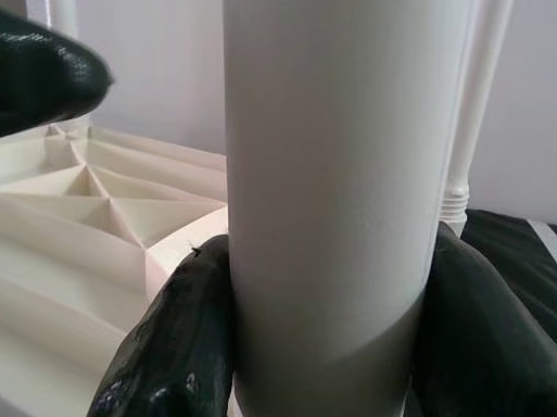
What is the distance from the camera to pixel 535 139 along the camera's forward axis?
463 millimetres

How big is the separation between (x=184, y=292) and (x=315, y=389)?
0.026m

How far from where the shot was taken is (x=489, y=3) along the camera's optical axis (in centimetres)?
32.2

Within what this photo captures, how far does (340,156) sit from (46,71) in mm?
81

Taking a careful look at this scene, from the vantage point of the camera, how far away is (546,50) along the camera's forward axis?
1.437ft

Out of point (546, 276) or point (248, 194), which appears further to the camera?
point (546, 276)

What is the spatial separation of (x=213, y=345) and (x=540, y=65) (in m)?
0.498

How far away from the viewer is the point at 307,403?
0.237 feet

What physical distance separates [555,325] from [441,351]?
36.4 cm

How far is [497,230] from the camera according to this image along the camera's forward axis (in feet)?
1.643

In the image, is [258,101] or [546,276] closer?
[258,101]

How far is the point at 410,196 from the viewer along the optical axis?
0.061m

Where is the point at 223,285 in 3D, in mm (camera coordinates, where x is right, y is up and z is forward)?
(-9, -13, 72)

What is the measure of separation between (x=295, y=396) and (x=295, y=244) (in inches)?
1.10

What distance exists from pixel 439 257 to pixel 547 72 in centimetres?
47.0

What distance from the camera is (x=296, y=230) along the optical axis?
0.062 metres

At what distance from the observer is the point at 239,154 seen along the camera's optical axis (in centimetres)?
6.5

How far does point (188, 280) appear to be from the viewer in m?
0.070

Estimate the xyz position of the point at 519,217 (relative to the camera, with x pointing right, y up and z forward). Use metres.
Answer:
(0.280, -0.011, 0.506)

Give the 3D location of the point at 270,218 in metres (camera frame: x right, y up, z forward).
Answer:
(-0.001, -0.001, 0.063)
